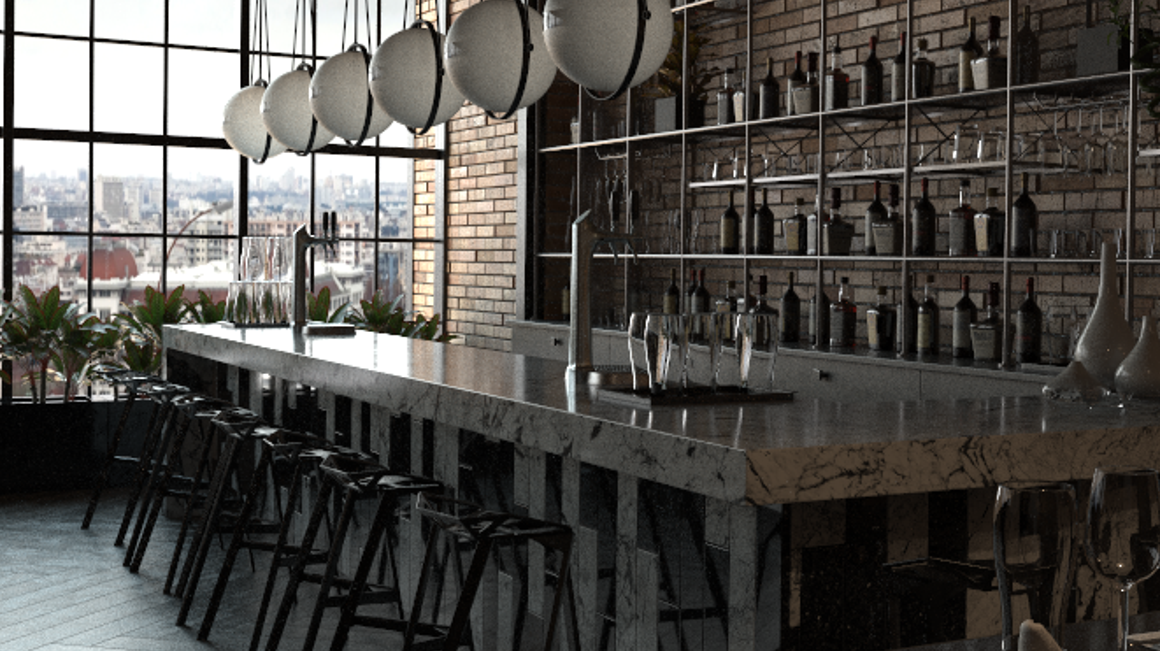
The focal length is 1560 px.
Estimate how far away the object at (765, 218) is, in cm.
682.2
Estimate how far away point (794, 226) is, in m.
6.528
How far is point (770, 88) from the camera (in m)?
6.762
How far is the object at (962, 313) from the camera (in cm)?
564.4
